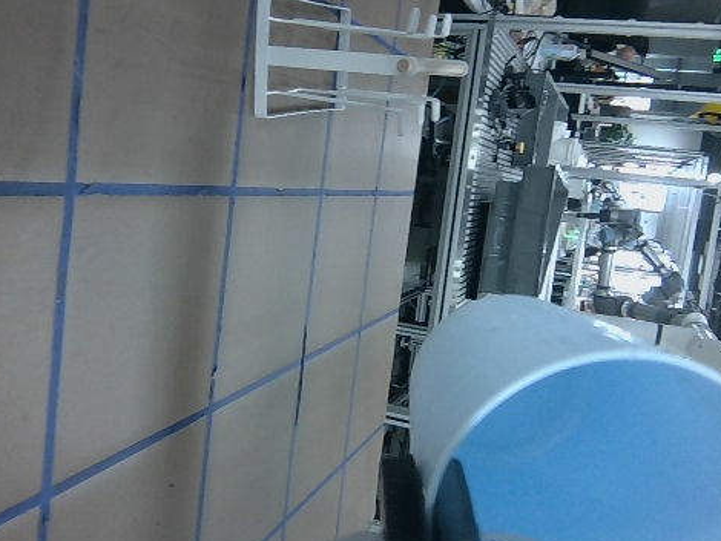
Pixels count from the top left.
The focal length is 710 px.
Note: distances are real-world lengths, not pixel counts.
Q1. What's the length of the vector from the spot at pixel [413, 518] to the spot at pixel [91, 28]? Roughly is fine.
A1. 0.55 meters

Q2. Estimate depth: the spot at pixel [8, 111]. Roughly is fine.
A2. 0.50 meters

Q3. Find the depth of the spot at pixel [413, 518]. Roughly is fine.
A3. 0.13 meters

Q4. Would you say the spot at pixel [66, 342] sits under 0.5 meters away from the camera? Yes or no?
A4. no

Q5. Along the viewing direction, how far away is the spot at pixel [91, 28]? Roughly is fine.
A5. 0.57 meters

Q6. Which is more close to camera, the spot at pixel [157, 16] or the spot at pixel [352, 213]?
A6. the spot at pixel [157, 16]

Q7. What depth does the camera see the spot at pixel [29, 492] at? Roughly is fine.
A7. 0.57 meters

